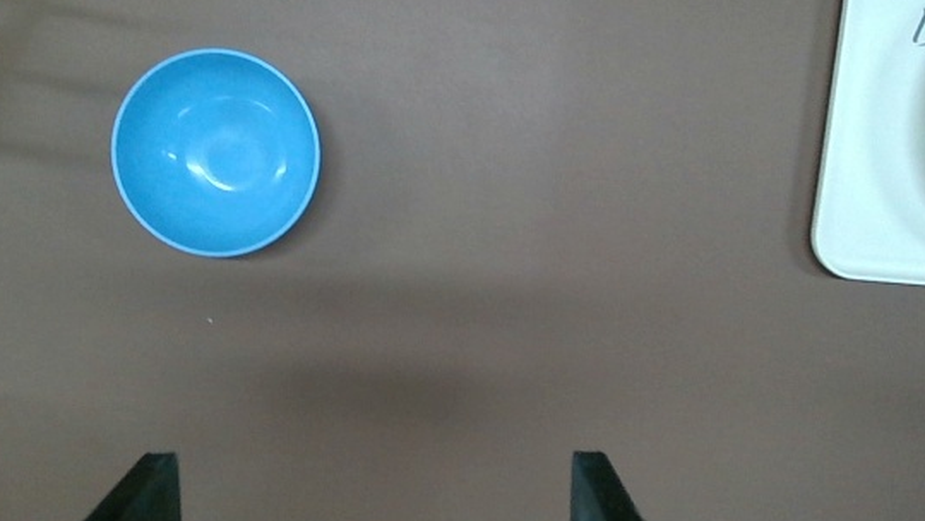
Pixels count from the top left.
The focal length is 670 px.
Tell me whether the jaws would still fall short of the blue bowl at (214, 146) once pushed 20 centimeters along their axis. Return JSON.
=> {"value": true}
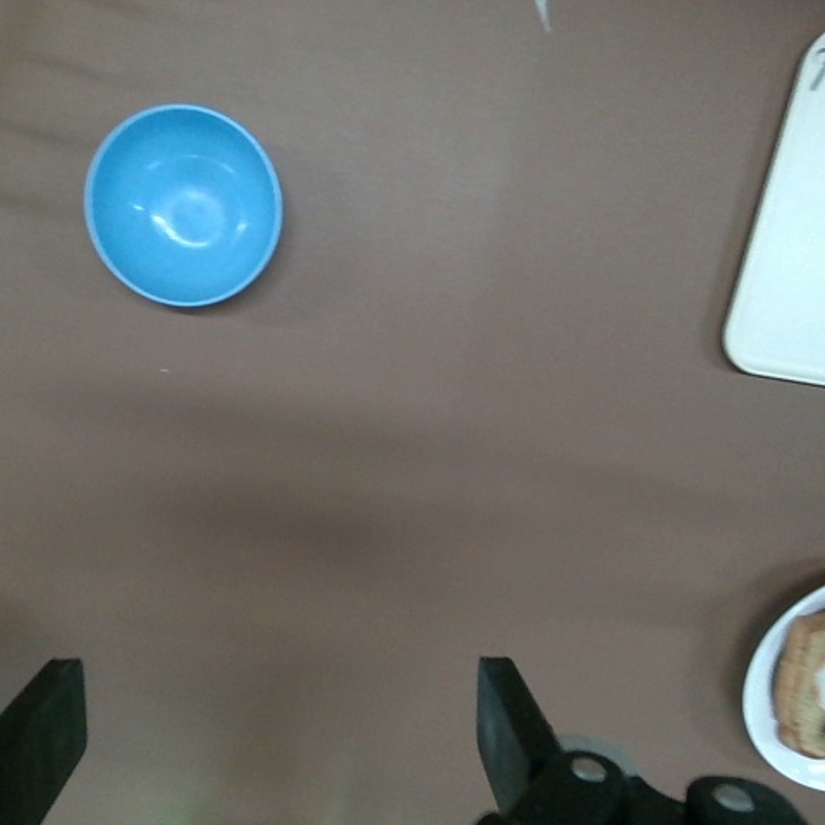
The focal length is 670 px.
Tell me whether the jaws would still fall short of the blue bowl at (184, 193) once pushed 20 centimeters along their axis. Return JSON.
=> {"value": true}
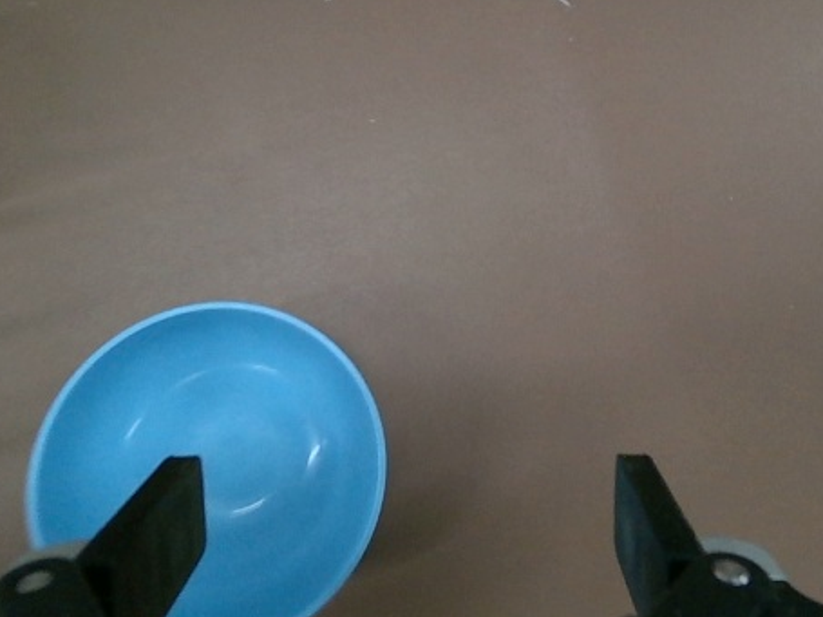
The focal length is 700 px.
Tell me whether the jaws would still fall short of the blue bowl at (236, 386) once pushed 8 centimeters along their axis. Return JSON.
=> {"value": true}
